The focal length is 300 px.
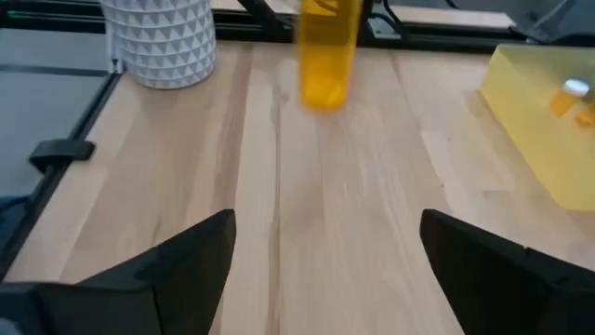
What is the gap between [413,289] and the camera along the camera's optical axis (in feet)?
0.886

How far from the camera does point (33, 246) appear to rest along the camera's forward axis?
267 mm

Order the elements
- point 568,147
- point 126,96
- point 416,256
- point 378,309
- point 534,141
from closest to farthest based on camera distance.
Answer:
point 378,309 → point 416,256 → point 568,147 → point 534,141 → point 126,96

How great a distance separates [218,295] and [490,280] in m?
0.074

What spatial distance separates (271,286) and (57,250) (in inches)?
7.66

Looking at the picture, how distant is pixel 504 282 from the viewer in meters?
0.069

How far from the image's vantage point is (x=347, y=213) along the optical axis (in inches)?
12.40

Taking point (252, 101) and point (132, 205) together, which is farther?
point (252, 101)

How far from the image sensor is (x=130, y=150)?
34.5 centimetres

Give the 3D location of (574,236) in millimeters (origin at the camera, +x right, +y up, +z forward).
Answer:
(293, -72, 318)

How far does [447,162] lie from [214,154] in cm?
28.4

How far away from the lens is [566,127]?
434 millimetres

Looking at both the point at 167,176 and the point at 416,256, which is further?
the point at 167,176

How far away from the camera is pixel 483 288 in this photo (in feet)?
0.246

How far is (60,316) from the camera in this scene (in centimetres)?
3.8

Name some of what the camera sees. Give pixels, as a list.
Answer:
- medicine bottle (327, 51)

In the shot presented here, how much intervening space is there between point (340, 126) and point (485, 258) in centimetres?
33.5

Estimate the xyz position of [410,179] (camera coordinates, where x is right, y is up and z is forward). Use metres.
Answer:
(0.130, -0.011, 0.351)
